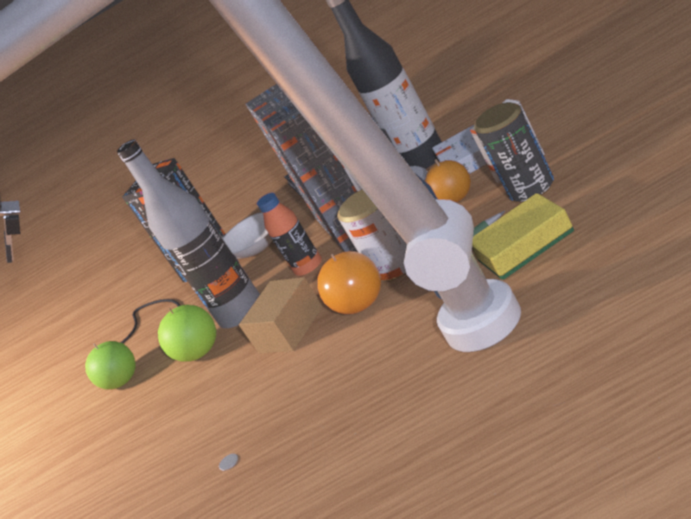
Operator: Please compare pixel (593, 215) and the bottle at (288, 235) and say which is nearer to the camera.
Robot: Pixel (593, 215)
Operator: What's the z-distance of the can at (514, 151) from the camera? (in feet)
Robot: Approximately 4.6 feet
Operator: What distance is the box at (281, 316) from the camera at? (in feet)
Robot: Approximately 4.7 feet
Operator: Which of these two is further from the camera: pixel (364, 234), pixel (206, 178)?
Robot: Pixel (206, 178)
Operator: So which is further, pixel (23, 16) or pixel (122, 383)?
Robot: Pixel (122, 383)
